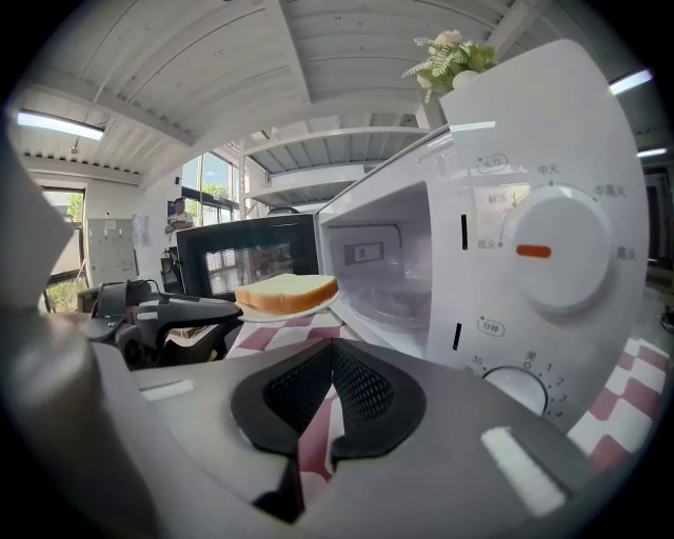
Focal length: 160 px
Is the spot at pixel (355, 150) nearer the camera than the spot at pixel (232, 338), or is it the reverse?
spot at pixel (232, 338)
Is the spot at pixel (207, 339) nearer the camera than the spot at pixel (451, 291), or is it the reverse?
spot at pixel (451, 291)
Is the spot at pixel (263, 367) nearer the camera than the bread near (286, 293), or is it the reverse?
spot at pixel (263, 367)
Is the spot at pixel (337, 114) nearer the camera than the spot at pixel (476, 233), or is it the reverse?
spot at pixel (476, 233)
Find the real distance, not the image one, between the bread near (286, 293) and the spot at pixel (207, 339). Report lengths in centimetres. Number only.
10.5
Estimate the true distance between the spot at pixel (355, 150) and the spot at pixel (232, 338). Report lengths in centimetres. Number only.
174.9
